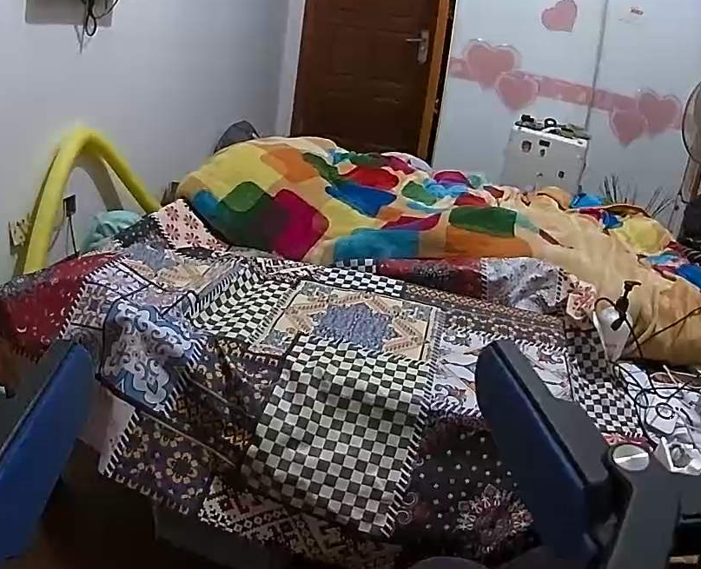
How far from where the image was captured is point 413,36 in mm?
2947

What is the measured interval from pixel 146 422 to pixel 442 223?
0.689 meters

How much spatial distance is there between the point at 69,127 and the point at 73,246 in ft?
1.343

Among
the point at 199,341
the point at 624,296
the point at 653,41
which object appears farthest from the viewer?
the point at 653,41

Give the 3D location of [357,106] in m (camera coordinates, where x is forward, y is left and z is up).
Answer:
(3.203, -0.056, 1.102)

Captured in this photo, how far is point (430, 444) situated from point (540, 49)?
228.0cm

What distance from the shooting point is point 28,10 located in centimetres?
111.2

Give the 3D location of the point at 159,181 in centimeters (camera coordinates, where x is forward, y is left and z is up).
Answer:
(209.8, 79.5, 41.8)

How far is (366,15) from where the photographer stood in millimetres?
2956

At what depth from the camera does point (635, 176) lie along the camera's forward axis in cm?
244.6

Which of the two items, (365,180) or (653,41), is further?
(653,41)

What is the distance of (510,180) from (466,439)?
1825 mm

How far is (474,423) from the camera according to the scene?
2.108 ft

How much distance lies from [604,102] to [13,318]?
2613mm

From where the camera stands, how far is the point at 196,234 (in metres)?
1.137

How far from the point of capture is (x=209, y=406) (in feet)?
2.116

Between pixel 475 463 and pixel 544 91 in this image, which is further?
pixel 544 91

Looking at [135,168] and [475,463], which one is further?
[135,168]

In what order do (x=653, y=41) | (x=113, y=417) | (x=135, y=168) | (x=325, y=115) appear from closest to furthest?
(x=113, y=417) < (x=135, y=168) < (x=653, y=41) < (x=325, y=115)

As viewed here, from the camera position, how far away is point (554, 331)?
2.805 ft

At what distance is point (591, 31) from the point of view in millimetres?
2219

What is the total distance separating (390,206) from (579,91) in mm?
1703

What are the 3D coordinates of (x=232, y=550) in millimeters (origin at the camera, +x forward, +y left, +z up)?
(853, 192, -481)
